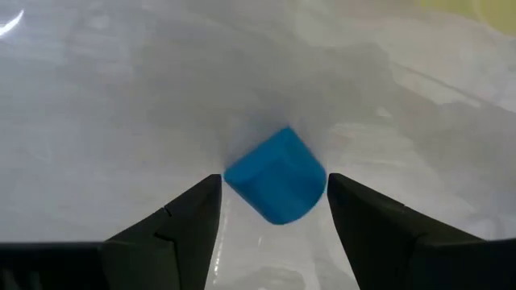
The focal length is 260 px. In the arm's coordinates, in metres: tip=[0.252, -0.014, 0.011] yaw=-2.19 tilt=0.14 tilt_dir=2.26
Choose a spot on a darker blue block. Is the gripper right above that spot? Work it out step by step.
Darker blue block: pixel (275, 184)
Going straight down, the gripper lands at: (282, 184)
Error right in the picture ≈ -0.003 m
Error up in the picture ≈ -0.001 m
Picture right, in the arm's axes = (cos(yaw), sin(yaw)) = (cos(-2.19), sin(-2.19)) = (-0.580, -0.814)
Picture up, in the arm's axes = (-sin(yaw), cos(yaw)) = (0.814, -0.580)
Move = error right * picture right + error up * picture up = -0.003 * (-0.580, -0.814) + (-0.001) * (0.814, -0.580) = (0.001, 0.003) m
Goal = tip + move = (0.252, -0.014) + (0.001, 0.003) = (0.253, -0.011) m
Length of the move = sqrt(0.001^2 + 0.003^2) = 0.003 m
Lined up (within 0.02 m)? 0.003 < 0.02, so yes
